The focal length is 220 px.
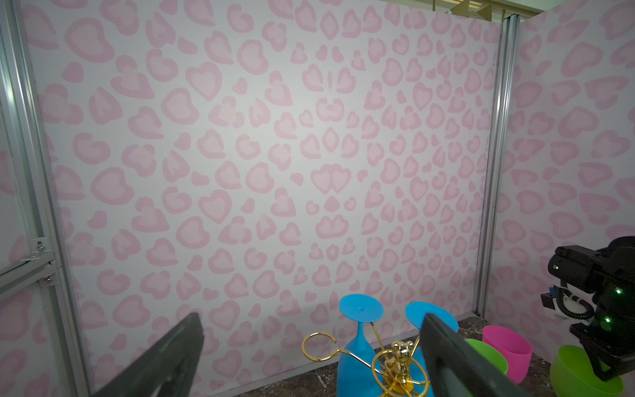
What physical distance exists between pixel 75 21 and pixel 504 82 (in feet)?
3.665

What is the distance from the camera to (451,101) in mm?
709

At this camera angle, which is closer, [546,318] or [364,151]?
[364,151]

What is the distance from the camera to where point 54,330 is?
16.95 inches

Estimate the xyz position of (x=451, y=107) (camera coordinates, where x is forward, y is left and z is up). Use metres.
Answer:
(0.712, -0.457, 0.273)

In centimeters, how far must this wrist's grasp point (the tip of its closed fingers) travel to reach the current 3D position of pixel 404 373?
26.9

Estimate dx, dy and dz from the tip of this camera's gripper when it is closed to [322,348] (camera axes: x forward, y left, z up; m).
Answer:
(0.578, -0.043, -0.373)

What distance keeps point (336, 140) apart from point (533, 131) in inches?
24.57

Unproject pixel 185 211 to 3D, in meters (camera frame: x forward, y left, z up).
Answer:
(0.511, 0.284, -0.029)

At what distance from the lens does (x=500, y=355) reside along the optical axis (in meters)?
0.455

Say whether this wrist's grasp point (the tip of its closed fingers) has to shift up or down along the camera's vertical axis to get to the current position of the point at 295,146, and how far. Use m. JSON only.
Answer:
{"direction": "up", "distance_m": 0.177}

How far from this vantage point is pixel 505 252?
2.547ft

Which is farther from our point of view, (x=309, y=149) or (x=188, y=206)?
(x=309, y=149)

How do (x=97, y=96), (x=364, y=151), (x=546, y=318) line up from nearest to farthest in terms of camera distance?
(x=97, y=96)
(x=364, y=151)
(x=546, y=318)

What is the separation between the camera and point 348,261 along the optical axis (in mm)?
666

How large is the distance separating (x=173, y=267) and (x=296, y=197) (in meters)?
0.328

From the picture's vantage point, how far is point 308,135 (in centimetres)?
58.5

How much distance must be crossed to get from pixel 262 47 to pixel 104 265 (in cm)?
57.0

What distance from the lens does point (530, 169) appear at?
0.698m

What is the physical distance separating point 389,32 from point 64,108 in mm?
766

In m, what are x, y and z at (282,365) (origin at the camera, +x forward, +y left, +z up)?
(0.636, 0.074, -0.446)

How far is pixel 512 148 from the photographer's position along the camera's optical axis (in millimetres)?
737

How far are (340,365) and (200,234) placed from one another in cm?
39.4

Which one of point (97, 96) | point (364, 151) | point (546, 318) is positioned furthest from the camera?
point (546, 318)

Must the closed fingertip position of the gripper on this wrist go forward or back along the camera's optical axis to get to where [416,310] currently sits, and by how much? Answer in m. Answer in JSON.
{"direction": "forward", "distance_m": 0.285}

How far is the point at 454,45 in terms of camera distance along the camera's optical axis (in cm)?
68.3

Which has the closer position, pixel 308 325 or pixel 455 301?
pixel 308 325
